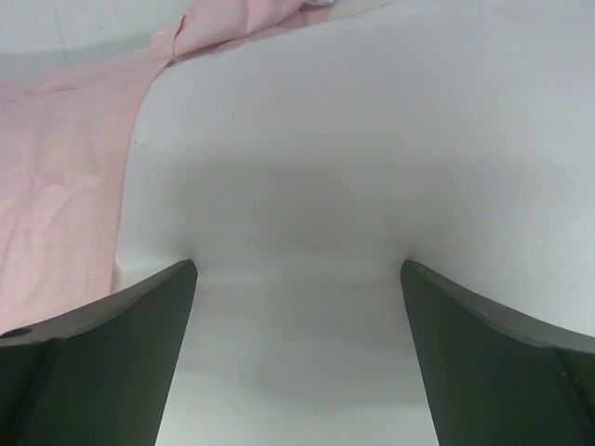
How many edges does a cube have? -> 12 edges
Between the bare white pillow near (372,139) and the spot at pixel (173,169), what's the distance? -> 3.6 inches
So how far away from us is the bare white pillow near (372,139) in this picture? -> 5.9 inches
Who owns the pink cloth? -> I can't tell from the photo who owns the pink cloth.
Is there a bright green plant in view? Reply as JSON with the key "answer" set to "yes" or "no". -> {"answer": "no"}
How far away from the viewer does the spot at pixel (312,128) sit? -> 6.2 inches
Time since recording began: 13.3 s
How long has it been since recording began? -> 13.3 s
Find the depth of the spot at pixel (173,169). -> 6.6 inches
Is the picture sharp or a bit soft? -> A bit soft
